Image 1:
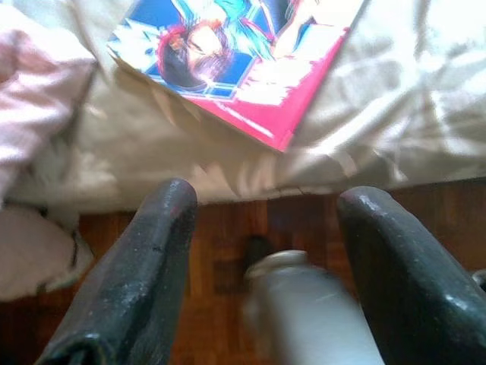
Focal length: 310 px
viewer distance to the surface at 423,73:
0.257 meters
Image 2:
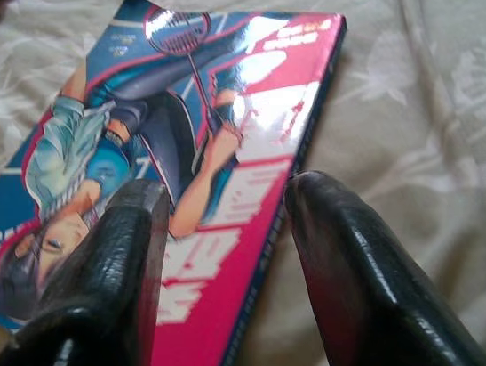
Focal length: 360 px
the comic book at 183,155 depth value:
0.173 meters
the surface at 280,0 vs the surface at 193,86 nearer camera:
The surface at 193,86
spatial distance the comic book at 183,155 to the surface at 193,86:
0.045 meters
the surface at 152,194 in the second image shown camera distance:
0.087 meters
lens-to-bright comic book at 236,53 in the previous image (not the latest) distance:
0.244 meters
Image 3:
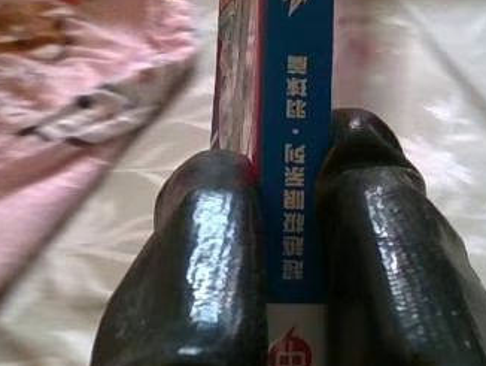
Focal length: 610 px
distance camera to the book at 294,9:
0.081 meters
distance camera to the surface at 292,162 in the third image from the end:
0.268 meters
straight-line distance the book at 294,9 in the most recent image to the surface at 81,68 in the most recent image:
0.797 meters
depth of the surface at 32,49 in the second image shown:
0.271 meters
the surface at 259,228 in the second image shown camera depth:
0.146 meters
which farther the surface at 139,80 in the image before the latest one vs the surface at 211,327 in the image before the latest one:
The surface at 139,80 in the image before the latest one
